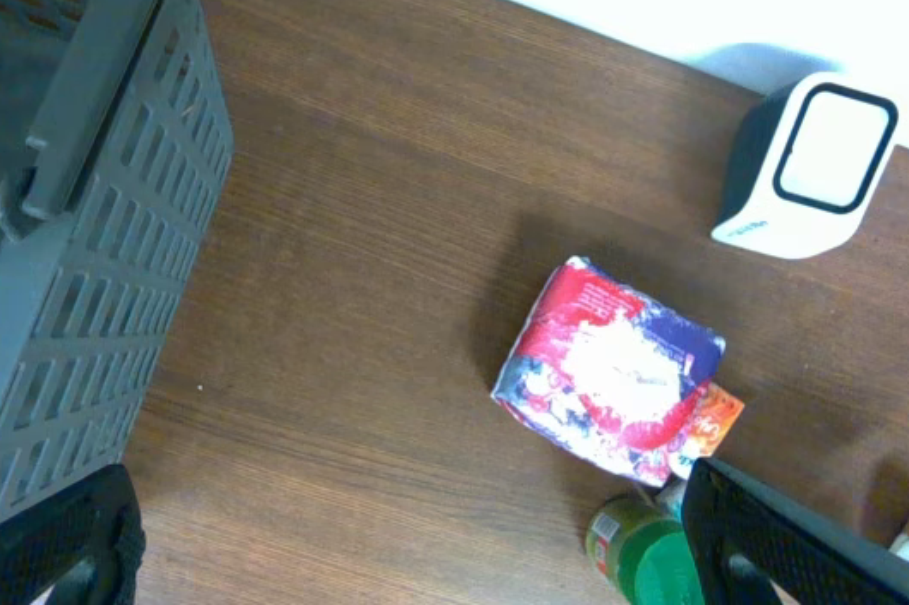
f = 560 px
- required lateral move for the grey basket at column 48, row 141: left
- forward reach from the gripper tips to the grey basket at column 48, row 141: 11.0 cm
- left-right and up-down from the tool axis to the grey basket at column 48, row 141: 11.7 cm to the left, 4.0 cm up
